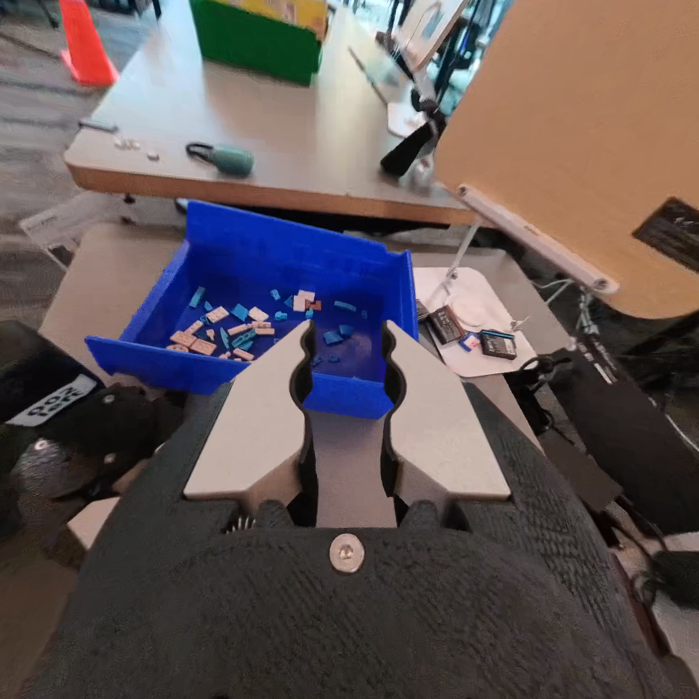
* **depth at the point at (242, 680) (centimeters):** 4
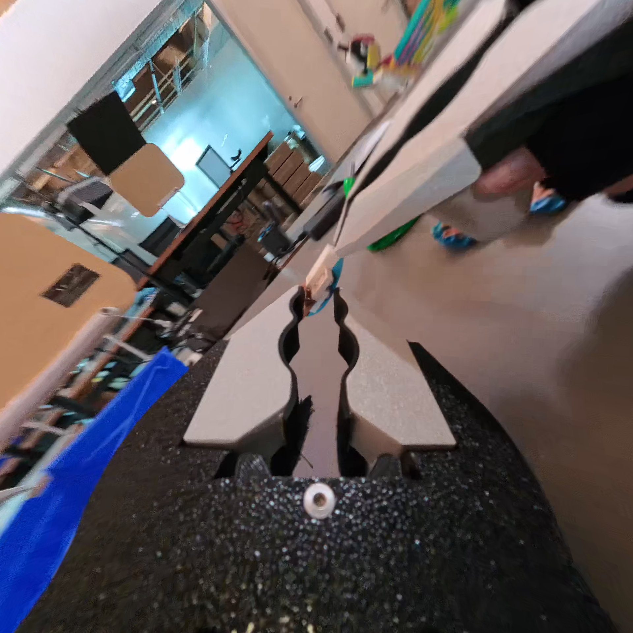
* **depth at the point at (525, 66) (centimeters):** 7
